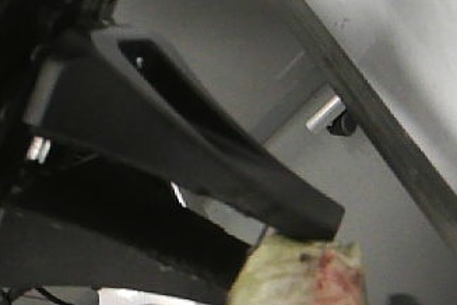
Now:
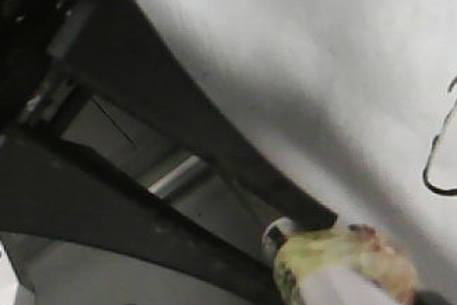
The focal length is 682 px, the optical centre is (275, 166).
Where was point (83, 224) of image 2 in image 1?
moved
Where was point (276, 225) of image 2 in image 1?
moved
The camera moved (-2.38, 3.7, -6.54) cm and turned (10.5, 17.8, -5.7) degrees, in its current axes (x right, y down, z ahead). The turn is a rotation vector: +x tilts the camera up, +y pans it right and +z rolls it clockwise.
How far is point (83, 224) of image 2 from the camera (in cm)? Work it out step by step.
Match in image 1: it moved, so can't triangulate
Estimated depth ≈ 16.0 cm
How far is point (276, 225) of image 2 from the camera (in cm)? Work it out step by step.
Match in image 1: it moved, so can't triangulate
Estimated depth ≈ 17.3 cm
